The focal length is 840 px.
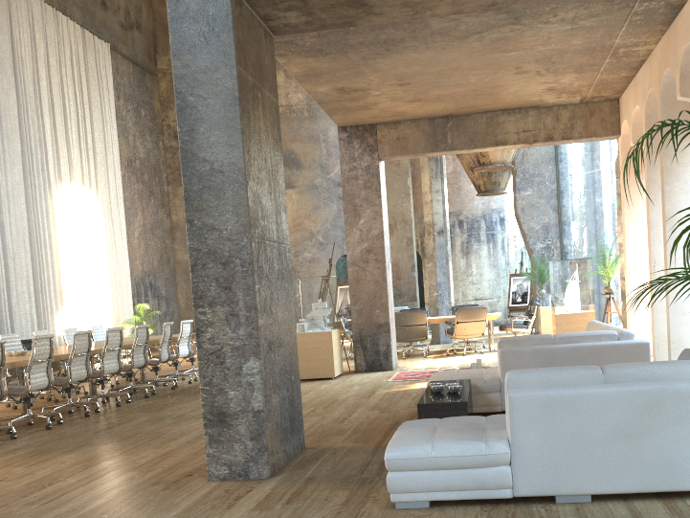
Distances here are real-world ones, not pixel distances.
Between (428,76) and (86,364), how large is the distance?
5.51 m

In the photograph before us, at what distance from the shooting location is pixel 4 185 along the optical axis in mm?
18379

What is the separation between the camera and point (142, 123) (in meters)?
26.7

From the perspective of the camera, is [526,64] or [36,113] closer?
[526,64]

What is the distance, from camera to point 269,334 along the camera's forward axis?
19.4ft

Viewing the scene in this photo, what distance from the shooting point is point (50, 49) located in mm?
21060

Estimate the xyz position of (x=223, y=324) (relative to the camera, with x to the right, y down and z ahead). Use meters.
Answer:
(-0.82, 0.44, 5.70)

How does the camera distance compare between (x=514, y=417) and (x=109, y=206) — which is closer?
(x=514, y=417)

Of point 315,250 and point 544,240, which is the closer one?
point 544,240

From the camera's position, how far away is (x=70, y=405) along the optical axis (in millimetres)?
10130

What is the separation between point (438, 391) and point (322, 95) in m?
5.74

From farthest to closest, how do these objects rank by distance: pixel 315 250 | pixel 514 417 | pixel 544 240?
pixel 315 250
pixel 544 240
pixel 514 417

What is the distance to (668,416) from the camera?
4.29 meters

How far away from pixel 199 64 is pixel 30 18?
16.3 metres

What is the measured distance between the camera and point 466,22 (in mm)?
8757

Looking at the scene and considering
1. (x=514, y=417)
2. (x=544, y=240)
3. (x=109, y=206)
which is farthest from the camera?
(x=109, y=206)

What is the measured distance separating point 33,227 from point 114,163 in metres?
5.15

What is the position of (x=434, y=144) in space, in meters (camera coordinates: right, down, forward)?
(1.37, -1.74, 13.21)

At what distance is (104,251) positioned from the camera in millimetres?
22659

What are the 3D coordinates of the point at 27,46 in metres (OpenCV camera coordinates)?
(-7.17, -4.74, 20.03)

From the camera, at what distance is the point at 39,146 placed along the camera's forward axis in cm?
2006

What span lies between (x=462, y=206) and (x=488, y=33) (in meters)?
17.4

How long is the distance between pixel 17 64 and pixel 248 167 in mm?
15560
